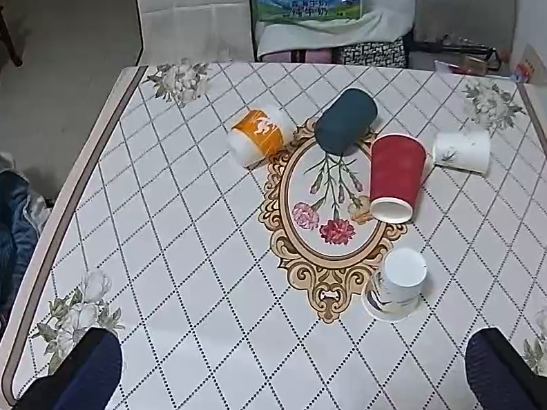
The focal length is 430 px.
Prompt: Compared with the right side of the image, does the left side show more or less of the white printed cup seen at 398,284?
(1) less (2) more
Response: (1) less

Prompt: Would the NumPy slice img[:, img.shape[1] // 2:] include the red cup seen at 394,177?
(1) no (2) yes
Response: (2) yes

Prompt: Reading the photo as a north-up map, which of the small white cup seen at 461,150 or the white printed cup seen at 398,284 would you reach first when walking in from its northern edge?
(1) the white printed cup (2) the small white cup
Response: (2) the small white cup

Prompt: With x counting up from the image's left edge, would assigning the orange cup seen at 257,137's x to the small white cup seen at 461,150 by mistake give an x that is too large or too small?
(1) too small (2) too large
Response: (1) too small

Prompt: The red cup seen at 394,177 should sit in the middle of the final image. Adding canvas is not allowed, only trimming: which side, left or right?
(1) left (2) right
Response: (1) left

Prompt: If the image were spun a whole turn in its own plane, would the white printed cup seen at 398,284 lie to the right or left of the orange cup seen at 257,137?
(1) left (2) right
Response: (2) right

